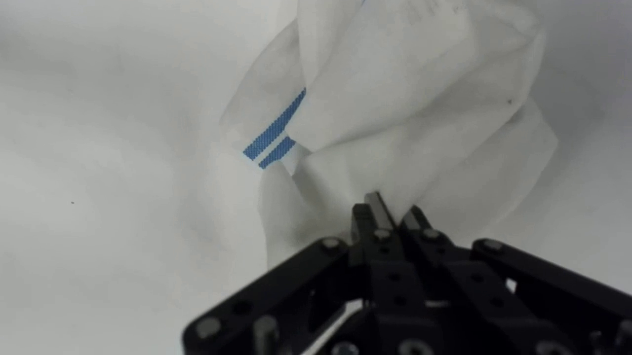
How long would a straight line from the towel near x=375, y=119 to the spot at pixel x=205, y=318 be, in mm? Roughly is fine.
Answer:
Approx. 143 mm.
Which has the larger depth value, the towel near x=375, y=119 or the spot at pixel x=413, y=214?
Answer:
The towel near x=375, y=119.
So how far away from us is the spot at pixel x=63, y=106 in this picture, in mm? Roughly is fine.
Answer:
Approx. 298 mm.
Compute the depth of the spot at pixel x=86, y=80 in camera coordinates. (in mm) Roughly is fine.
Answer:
Approx. 286 mm.
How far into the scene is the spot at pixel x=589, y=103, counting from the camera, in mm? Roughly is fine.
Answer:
Approx. 224 mm.
